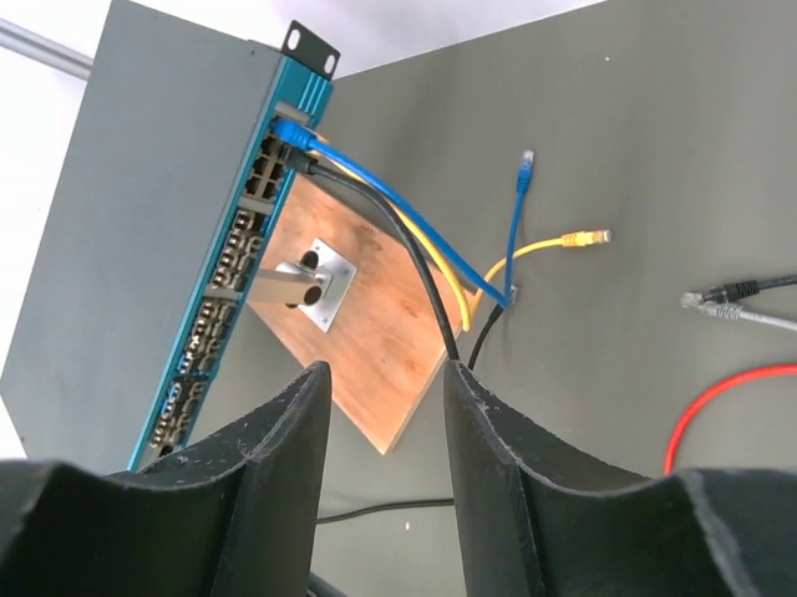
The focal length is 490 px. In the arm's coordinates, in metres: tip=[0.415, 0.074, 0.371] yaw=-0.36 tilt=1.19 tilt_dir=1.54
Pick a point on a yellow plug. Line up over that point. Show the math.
Yellow plug: at (588, 236)
Going straight down, the gripper lands at: (642, 389)
Offset right in the picture ~ -0.032 m
Offset up in the picture ~ 0.143 m
Picture right, in the arm's axes = (cos(yaw), sin(yaw)) = (cos(-0.36), sin(-0.36)) = (0.936, -0.352)
Picture up, in the arm's axes = (-sin(yaw), cos(yaw)) = (0.352, 0.936)
Move = offset right * picture right + offset up * picture up = -0.032 * (0.936, -0.352) + 0.143 * (0.352, 0.936) = (0.020, 0.145) m
Target = tip + move = (0.415, 0.074) + (0.020, 0.145) = (0.435, 0.219) m
Distance to move = sqrt(0.020**2 + 0.145**2) = 0.146 m
Lined up to begin with (within 0.02 m)? 0.146 >= 0.02, so no
